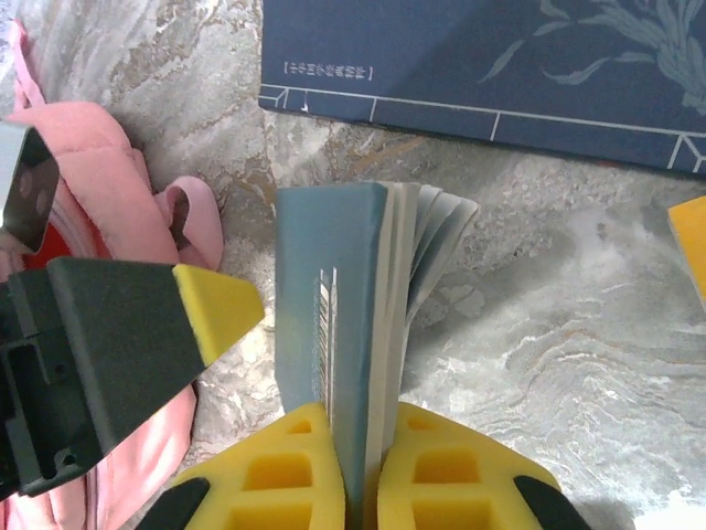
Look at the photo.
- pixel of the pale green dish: not found
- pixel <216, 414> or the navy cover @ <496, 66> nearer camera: the navy cover @ <496, 66>
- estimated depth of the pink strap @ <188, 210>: 244 mm
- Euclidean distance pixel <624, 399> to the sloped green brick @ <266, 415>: not found
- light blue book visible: YES
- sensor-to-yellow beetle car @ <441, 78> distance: not in view
